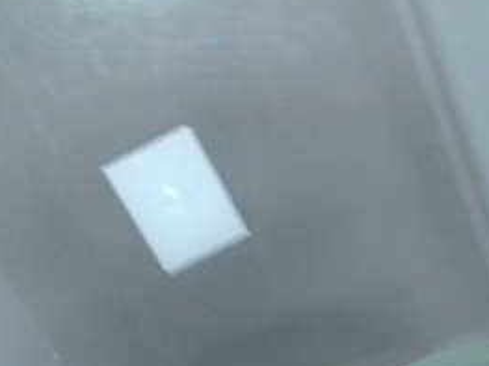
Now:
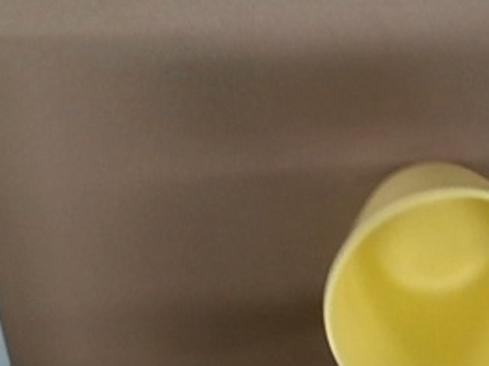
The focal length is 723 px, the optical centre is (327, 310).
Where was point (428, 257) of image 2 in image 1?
out of view
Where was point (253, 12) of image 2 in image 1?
out of view
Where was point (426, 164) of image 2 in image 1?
out of view
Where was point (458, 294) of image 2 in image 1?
out of view
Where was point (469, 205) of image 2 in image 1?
out of view
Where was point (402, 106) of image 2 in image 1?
out of view
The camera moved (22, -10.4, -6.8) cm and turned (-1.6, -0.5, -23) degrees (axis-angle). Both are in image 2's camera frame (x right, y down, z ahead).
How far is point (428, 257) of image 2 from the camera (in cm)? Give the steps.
Match in image 1: out of view, so can't triangulate
Estimated depth ≈ 28.8 cm
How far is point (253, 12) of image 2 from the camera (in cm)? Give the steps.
Match in image 1: out of view, so can't triangulate
Estimated depth ≈ 25.6 cm
